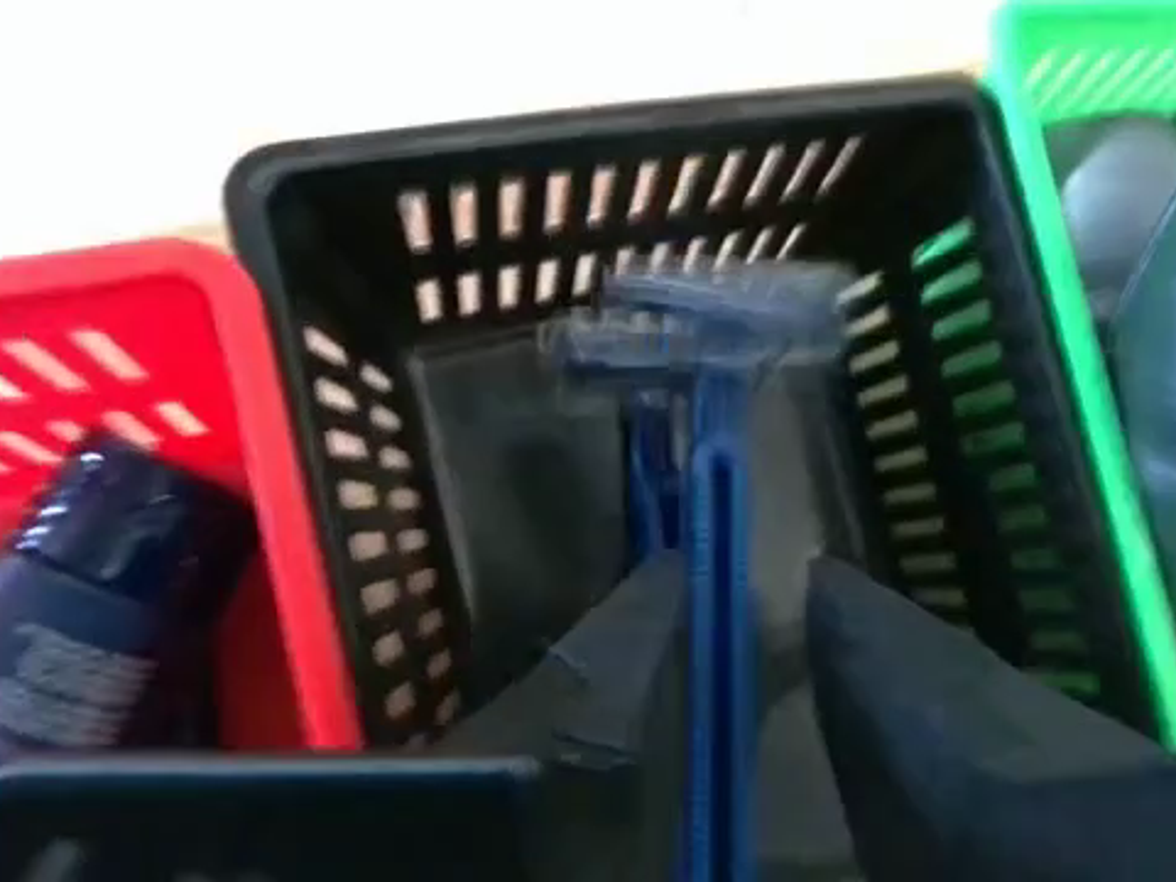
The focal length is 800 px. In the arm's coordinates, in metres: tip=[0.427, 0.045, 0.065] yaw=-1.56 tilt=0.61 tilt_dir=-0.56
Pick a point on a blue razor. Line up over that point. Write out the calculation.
Blue razor: at (699, 513)
Spot straight below the gripper: (637, 584)
Error right in the image ≈ -0.009 m, after correcting for the viewing angle (in raw pixels, the point is right of the landing spot)
Error up in the image ≈ 0.010 m
Image right, in the arm's axes = (cos(yaw), sin(yaw)) = (cos(-1.56), sin(-1.56)) = (0.011, -1.000)
Image up, in the arm's axes = (-sin(yaw), cos(yaw)) = (1.000, 0.011)
Move = error right · image right + error up · image up = -0.009 · (0.011, -1.000) + 0.010 · (1.000, 0.011) = (0.010, 0.009) m
Target = tip + move = (0.427, 0.045) + (0.010, 0.009) = (0.437, 0.054) m
Length of the move = √(0.010² + 0.009²) = 0.013 m
Lined up to begin with (within 0.02 m)? 0.013 < 0.02, so yes
